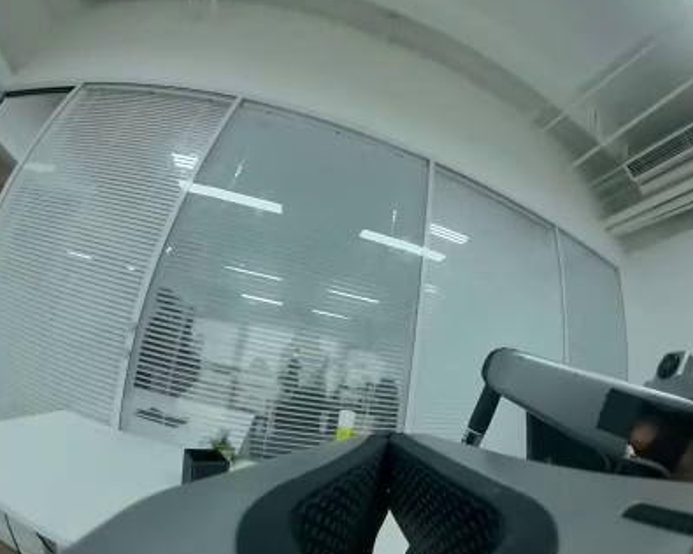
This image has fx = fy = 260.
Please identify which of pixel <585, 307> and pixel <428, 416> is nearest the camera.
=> pixel <428, 416>
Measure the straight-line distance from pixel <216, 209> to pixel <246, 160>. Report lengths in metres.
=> 0.28
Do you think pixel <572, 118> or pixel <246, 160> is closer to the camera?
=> pixel <246, 160>
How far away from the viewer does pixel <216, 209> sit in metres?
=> 1.04
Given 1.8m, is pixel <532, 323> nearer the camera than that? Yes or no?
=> yes
